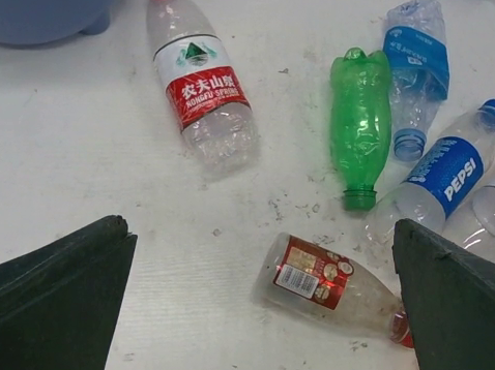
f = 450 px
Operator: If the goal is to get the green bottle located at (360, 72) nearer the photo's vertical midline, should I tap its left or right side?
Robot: right
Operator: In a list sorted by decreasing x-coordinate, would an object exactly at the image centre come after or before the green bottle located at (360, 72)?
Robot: after
